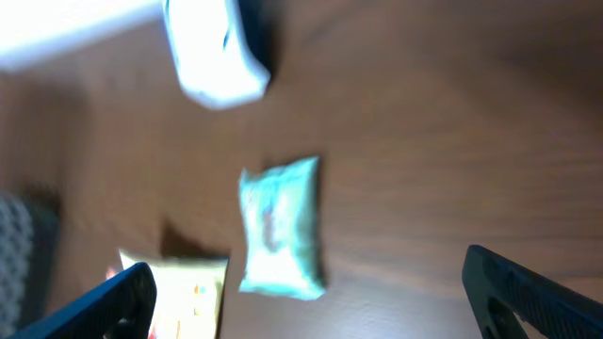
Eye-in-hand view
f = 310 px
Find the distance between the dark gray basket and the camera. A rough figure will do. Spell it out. Five hundred three millimetres
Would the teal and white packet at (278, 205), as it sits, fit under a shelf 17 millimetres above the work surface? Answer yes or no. No
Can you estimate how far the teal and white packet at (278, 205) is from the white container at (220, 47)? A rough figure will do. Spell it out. One hundred sixty-five millimetres
